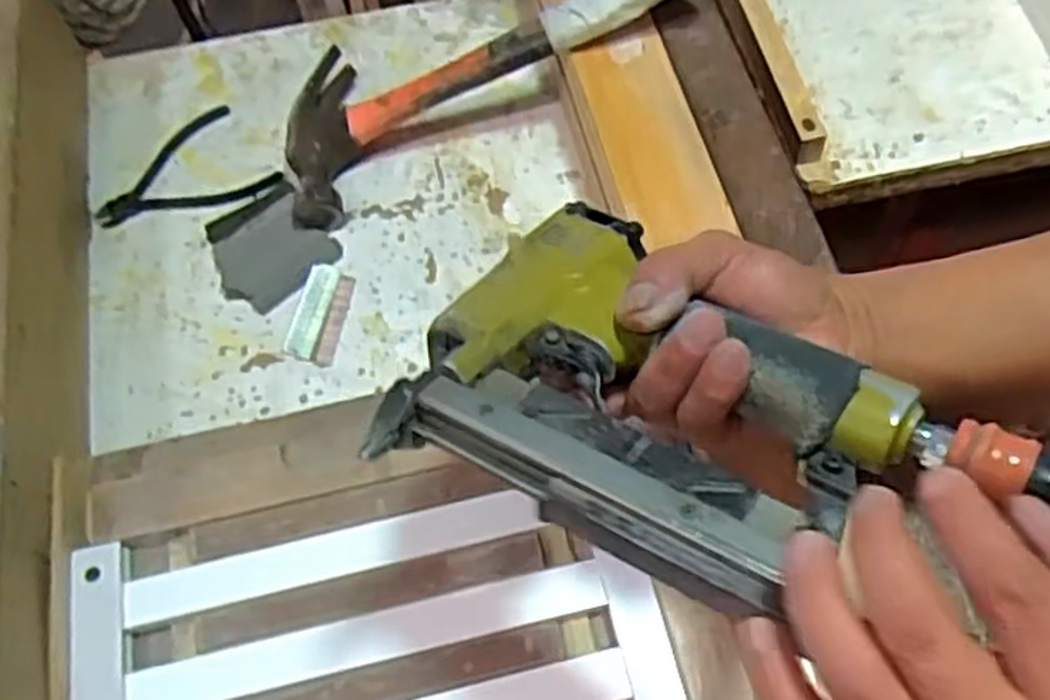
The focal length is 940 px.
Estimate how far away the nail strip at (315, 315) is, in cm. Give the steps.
Opposite edges: (336, 264), (305, 363)
Physical size across the view ≈ 6.3 cm
Size in the image = √((336 − 305)² + (363 − 264)²) = 104 px
Distance = focal length × physical size ÷ size in the image = 940 × 6.3 ÷ 104 = 56.9 cm
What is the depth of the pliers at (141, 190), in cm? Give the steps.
Opposite edges: (94, 222), (231, 113)
Physical size across the view ≈ 11.6 cm
Size in the image = √((231 − 94)² + (222 − 113)²) = 175 px
Distance = focal length × physical size ÷ size in the image = 940 × 11.6 ÷ 175 = 62.3 cm
